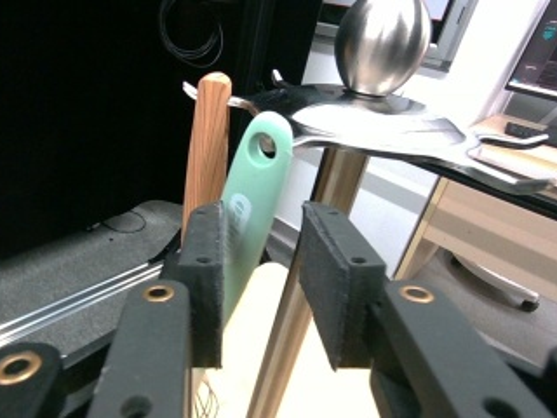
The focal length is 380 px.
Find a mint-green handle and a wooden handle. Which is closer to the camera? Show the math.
Mint-green handle: at (258, 171), depth: about 11.2 cm
Wooden handle: at (204, 173), depth: about 17.0 cm
Comparison: 11.2 < 17.0
Answer: mint-green handle
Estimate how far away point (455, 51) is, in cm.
116.6
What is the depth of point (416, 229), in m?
1.415
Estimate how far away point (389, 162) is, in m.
1.428
